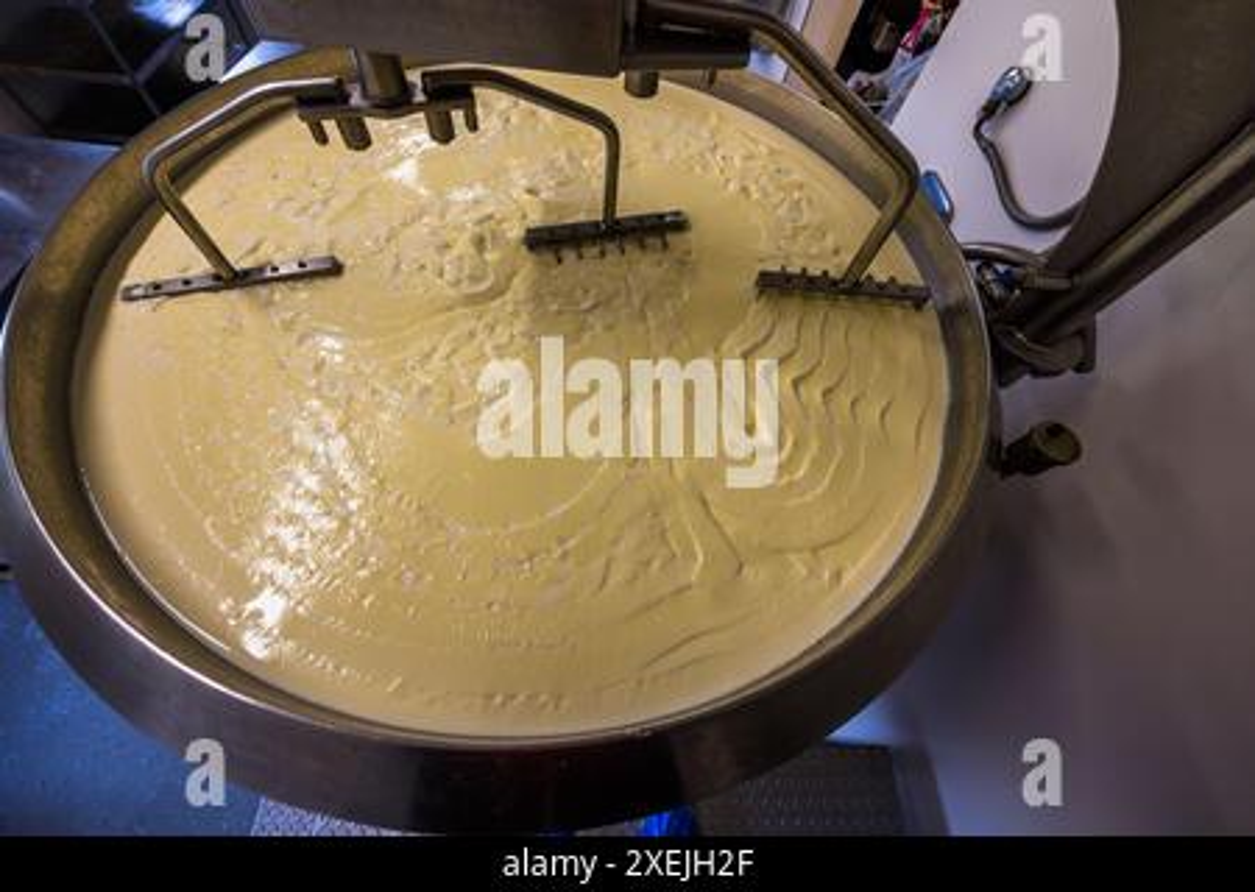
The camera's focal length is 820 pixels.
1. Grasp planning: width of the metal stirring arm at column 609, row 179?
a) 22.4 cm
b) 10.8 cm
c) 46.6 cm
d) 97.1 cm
a) 22.4 cm
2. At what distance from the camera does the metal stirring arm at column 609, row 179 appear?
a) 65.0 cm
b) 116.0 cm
b) 116.0 cm
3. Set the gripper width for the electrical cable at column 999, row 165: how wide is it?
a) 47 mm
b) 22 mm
b) 22 mm
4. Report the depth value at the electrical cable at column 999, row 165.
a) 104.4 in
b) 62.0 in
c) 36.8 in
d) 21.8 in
b) 62.0 in
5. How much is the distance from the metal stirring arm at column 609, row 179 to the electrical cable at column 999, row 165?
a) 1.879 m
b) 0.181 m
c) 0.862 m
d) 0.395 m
c) 0.862 m
